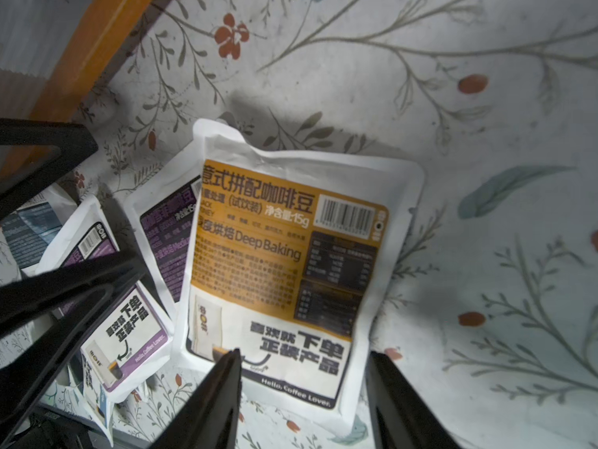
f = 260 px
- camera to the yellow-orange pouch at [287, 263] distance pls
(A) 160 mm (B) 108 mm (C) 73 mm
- (B) 108 mm
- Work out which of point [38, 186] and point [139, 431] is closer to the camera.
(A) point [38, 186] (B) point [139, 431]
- (A) point [38, 186]
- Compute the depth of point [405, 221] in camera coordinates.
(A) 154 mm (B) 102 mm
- (B) 102 mm
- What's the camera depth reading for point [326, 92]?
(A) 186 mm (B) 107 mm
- (B) 107 mm
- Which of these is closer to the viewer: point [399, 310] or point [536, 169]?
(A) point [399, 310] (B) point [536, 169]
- (B) point [536, 169]
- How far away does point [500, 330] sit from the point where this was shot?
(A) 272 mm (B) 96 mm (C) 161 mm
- (B) 96 mm
